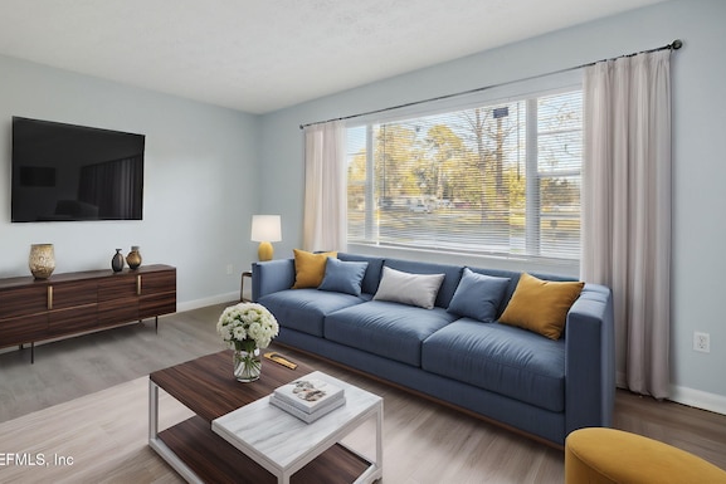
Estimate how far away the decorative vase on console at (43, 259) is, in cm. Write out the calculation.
Endpoints: (42, 243), (42, 280)
True size ≈ 31.5 cm
Size in the image = 280 − 243 = 37 px
Focal length ≈ 380 px
Distance = focal length × true size ÷ size in the image = 380 × 31.5 ÷ 37 = 323.5 cm
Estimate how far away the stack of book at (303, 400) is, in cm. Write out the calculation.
Endpoints: (269, 401), (345, 390)
True size ≈ 33.7 cm
Size in the image = √((345 − 269)² + (401 − 390)²) = 77 px
Distance = focal length × true size ÷ size in the image = 380 × 33.7 ÷ 77 = 166.3 cm
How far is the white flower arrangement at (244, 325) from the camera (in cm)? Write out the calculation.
Endpoints: (216, 325), (279, 325)
True size ≈ 32.1 cm
Size in the image = 279 − 216 = 63 px
Distance = focal length × true size ÷ size in the image = 380 × 32.1 ÷ 63 = 193.6 cm
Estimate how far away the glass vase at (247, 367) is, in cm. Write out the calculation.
Endpoints: (247, 350), (247, 382)
True size ≈ 16.2 cm
Size in the image = 382 − 350 = 32 px
Distance = focal length × true size ÷ size in the image = 380 × 16.2 ÷ 32 = 192.4 cm
